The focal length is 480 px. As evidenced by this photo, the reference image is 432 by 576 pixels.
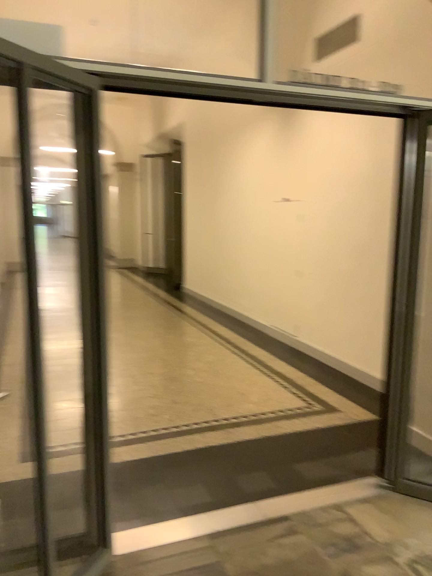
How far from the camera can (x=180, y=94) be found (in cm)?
212

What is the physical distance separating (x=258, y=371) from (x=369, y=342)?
112 centimetres

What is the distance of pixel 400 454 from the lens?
281 cm

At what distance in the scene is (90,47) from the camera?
2.14 metres

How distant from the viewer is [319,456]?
10.3 ft

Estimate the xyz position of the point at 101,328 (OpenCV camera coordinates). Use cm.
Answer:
(-51, 21, 214)

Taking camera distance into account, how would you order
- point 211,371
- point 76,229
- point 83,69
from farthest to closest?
point 211,371 > point 76,229 > point 83,69

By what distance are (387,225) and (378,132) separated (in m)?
0.85

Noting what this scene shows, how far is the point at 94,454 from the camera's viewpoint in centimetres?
211

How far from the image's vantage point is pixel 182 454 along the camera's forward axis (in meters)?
3.15

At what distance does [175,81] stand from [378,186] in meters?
2.79

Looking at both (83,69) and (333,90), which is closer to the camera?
(83,69)

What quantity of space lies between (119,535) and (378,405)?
7.69 feet

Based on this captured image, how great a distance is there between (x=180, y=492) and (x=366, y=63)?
4.00 m

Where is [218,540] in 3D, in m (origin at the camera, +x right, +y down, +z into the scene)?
(0.02, 1.26, 2.34)

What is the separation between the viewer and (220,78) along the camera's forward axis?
2.21m

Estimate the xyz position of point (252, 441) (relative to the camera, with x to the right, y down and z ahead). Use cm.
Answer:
(26, 112, 336)

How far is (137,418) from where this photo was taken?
3713 millimetres

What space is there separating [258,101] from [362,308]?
9.41 feet

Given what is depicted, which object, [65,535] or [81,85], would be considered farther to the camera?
[65,535]

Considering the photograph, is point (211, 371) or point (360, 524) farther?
point (211, 371)

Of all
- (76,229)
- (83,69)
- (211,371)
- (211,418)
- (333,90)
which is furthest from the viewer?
(211,371)

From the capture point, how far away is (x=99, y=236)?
207cm
